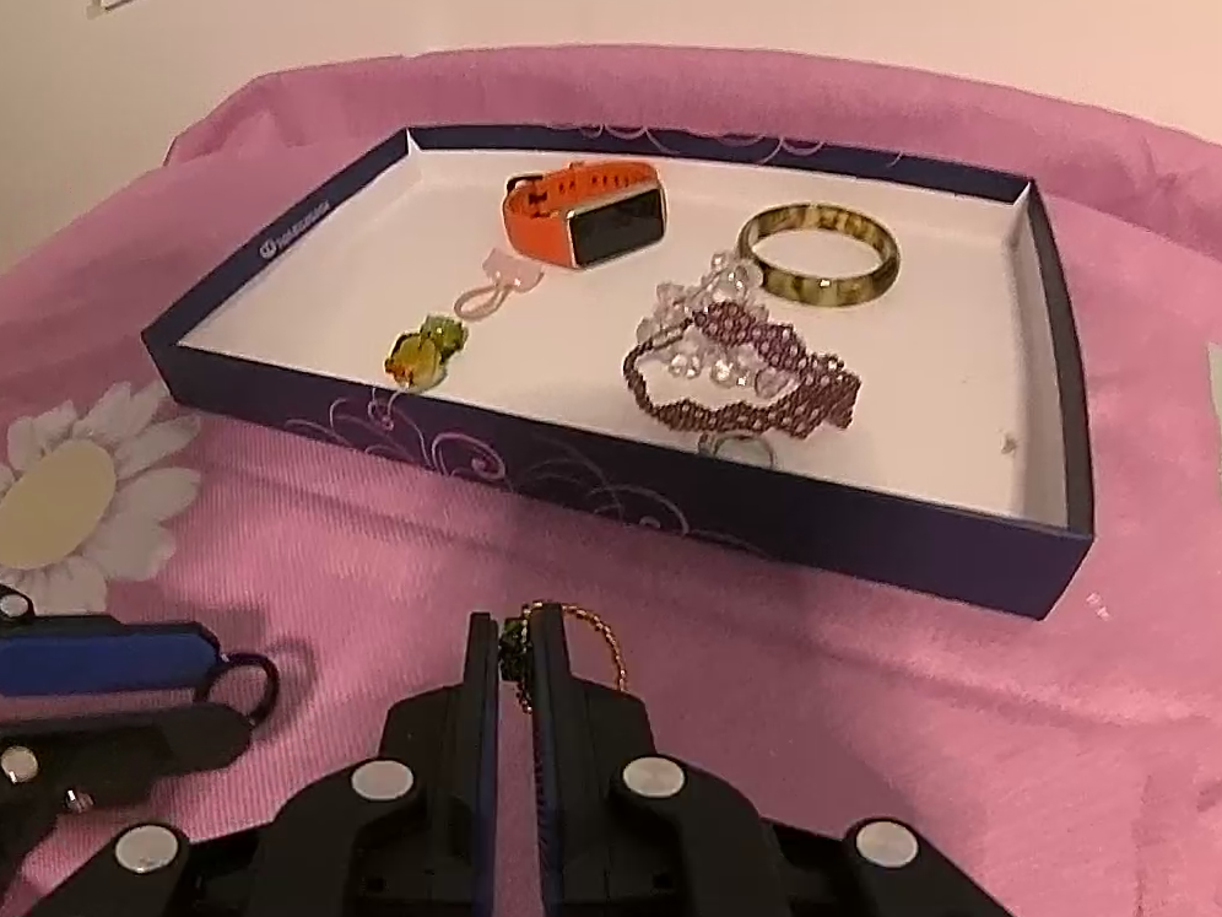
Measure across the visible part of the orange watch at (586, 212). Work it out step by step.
Physical span: about 6.3 cm
Opposite edges: (506, 234), (662, 193)
Apparent span = sqrt((662 - 506)^2 + (234 - 193)^2) = 161 px
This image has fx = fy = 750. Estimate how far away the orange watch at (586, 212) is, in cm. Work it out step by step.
Depth = focal length * physical span / apparent span = 750 * 6.3 / 161 = 29.3 cm
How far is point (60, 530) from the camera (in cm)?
23.1
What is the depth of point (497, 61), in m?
0.406
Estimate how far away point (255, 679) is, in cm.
17.7
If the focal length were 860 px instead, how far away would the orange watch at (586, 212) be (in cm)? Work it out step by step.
Depth = focal length * physical span / apparent span = 860 * 6.3 / 161 = 33.7 cm
